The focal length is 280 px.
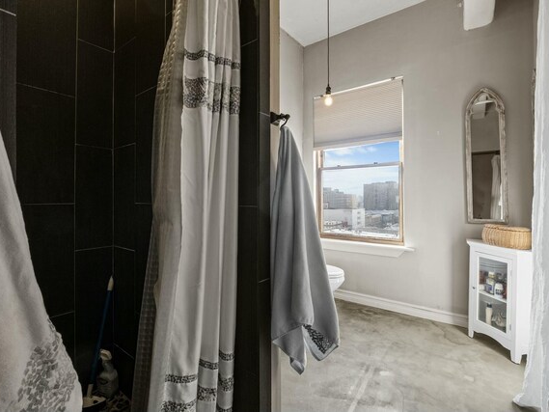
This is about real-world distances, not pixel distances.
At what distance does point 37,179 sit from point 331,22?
297 centimetres

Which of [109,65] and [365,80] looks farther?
[365,80]

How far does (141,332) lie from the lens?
916mm

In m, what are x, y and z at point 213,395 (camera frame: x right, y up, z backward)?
(-0.19, -0.60, -0.88)

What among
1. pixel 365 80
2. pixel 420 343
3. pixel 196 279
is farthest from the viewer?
pixel 365 80

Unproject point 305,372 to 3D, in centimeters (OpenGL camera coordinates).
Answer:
(20, -109, -181)

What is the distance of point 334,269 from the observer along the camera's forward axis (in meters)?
2.34

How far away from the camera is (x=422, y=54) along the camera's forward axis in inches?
103

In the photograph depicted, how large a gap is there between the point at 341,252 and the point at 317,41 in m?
2.44

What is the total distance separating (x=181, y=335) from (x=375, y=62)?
3.05 m

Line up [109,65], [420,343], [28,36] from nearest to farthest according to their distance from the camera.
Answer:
[28,36] < [109,65] < [420,343]

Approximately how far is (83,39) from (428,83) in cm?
268

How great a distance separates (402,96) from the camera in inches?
107

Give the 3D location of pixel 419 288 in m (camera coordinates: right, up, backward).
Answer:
(1.36, -0.78, -2.62)

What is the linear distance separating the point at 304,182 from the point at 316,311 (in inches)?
18.8

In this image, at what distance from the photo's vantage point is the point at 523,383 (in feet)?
5.02

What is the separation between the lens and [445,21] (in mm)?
2491

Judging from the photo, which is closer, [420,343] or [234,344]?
[234,344]

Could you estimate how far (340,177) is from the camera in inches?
128

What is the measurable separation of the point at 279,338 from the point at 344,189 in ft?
8.17

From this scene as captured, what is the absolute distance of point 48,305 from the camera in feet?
3.96

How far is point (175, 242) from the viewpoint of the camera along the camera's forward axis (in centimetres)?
81

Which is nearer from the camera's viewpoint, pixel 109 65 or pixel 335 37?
pixel 109 65
